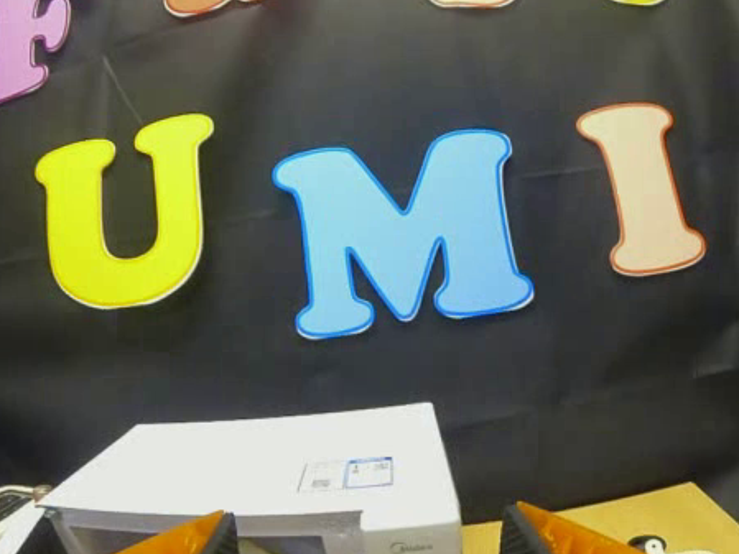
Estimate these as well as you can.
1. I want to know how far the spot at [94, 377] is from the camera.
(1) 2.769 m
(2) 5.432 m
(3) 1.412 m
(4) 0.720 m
4
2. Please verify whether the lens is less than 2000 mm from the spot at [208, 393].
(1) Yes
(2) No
1
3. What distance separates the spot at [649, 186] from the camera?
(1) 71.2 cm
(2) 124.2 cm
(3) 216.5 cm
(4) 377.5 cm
1
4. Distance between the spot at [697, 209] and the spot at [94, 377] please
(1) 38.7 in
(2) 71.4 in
1
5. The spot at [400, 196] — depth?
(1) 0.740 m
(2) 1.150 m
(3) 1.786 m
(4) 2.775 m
1
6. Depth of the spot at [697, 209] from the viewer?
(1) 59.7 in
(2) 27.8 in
2
